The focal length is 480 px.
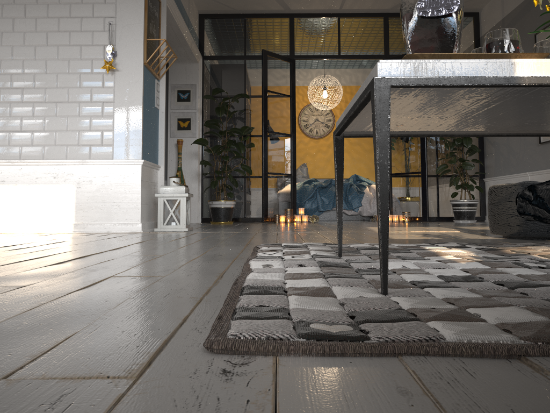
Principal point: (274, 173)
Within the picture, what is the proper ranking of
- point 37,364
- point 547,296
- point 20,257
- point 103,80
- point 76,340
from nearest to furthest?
point 37,364, point 76,340, point 547,296, point 20,257, point 103,80

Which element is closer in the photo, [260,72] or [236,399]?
[236,399]

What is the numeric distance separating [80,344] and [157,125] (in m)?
3.91

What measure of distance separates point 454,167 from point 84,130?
16.3 ft

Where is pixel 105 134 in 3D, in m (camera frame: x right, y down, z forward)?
(-1.40, -0.33, 3.92)

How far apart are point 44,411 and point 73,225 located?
12.2 feet

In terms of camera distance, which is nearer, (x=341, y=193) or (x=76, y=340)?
(x=76, y=340)

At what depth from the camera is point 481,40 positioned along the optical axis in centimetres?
677

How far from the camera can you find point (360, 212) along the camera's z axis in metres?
7.07

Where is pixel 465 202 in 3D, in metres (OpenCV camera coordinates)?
(2.45, 0.37, 6.10)

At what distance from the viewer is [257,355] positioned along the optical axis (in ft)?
2.04

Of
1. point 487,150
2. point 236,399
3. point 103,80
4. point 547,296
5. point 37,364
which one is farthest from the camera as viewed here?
point 487,150

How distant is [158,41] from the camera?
4.48m

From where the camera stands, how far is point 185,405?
465 mm

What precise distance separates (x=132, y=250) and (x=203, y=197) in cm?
445

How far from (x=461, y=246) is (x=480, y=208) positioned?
5003 millimetres

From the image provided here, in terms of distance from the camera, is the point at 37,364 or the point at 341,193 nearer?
the point at 37,364

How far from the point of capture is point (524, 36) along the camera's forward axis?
5.60m

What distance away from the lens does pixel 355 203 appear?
7000 millimetres

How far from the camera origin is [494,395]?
19.3 inches

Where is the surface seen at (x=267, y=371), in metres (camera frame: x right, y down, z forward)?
(-0.01, 0.23, 0.56)

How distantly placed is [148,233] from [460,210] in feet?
13.6

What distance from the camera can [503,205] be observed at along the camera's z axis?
293 cm
